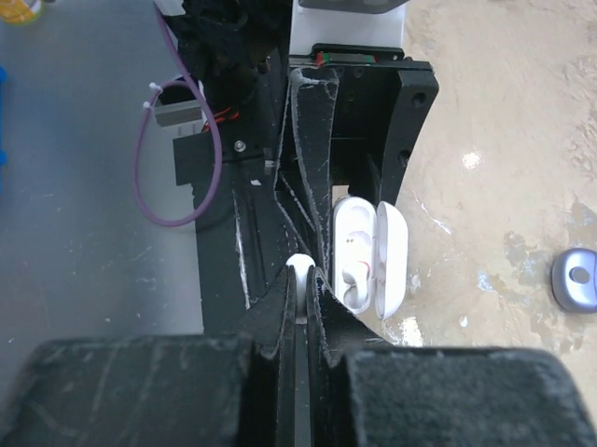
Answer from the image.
The point at (464, 183) — depth?
A. 0.41 meters
B. 1.34 meters
C. 0.23 meters
D. 0.74 meters
A
closer to camera: the point at (328, 263) or the point at (145, 317)?
A. the point at (145, 317)
B. the point at (328, 263)
B
How much distance lies between the point at (328, 263) and the point at (8, 285), point to point?
A. 1.58 meters
B. 0.40 meters
C. 0.63 meters
D. 1.00 meters
B
